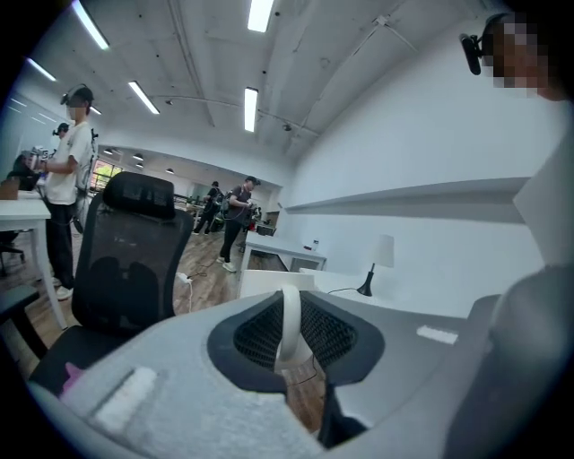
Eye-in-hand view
How far does the thin white cup wall located at (290, 322) lie from the point of view of this shot, in m? 0.09 m
Depth check: is the point at (341, 186) in front of the point at (350, 284) from the camera's point of view? no
How much distance separates the camera from the point at (289, 300), in m? 0.10 m
Camera distance of the point at (238, 272), in m? 2.14 m
Please report the distance between the lens and the point at (230, 215). In m, please. 2.13 m
How far off is the point at (219, 133) from whoever took this picture, in m? 3.25 m
How far off is the point at (350, 284) from the point at (289, 300), in m? 0.87 m
What is the depth value of the point at (294, 106), in m? 2.09 m
